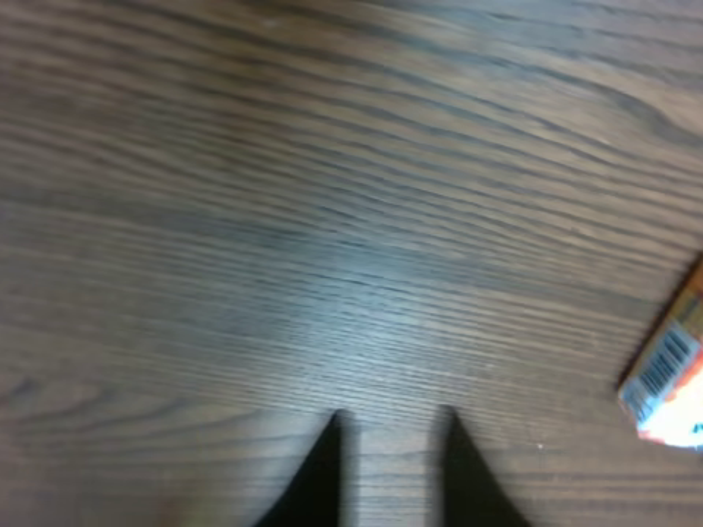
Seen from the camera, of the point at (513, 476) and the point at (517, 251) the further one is the point at (513, 476).
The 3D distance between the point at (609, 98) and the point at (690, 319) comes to nine centimetres.
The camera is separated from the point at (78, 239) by seventeen centimetres.
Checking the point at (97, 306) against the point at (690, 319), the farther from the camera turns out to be the point at (97, 306).
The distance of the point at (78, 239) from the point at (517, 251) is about fifteen centimetres.
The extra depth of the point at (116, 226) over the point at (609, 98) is three centimetres.
